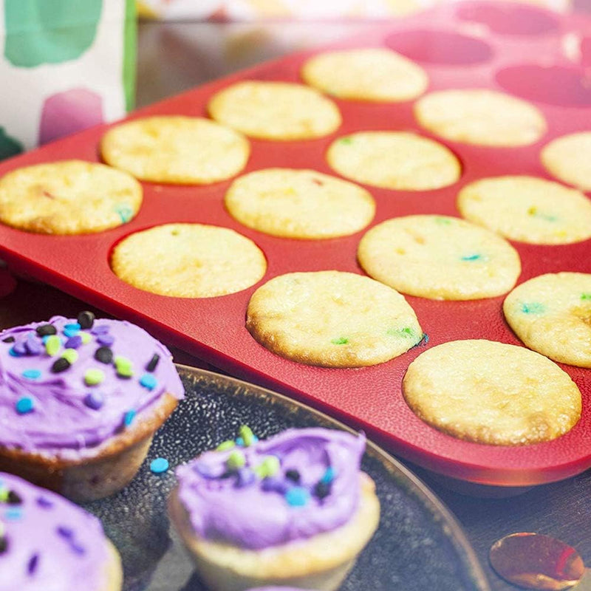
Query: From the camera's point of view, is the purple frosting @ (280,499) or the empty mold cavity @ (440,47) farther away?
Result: The empty mold cavity is farther.
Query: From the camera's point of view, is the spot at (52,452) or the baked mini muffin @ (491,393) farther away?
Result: The baked mini muffin @ (491,393) is farther.
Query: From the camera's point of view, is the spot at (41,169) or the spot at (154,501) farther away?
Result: The spot at (41,169) is farther.
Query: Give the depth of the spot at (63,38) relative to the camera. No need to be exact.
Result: I'd say 0.49m.
